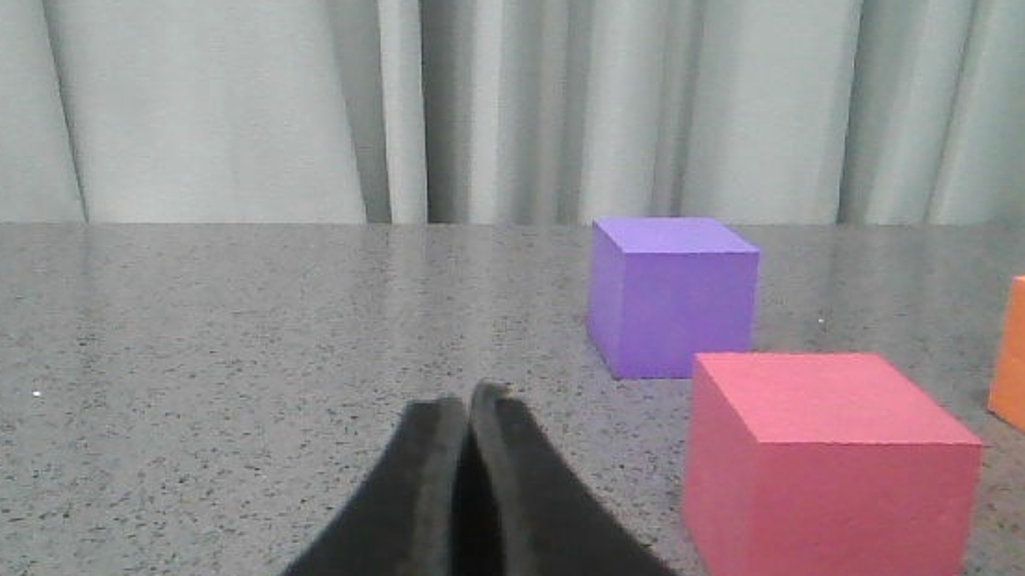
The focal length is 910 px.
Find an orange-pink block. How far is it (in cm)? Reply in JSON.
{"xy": [830, 480], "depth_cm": 23.9}
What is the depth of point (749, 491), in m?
0.245
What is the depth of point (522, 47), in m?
0.647
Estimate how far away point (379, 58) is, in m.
0.648
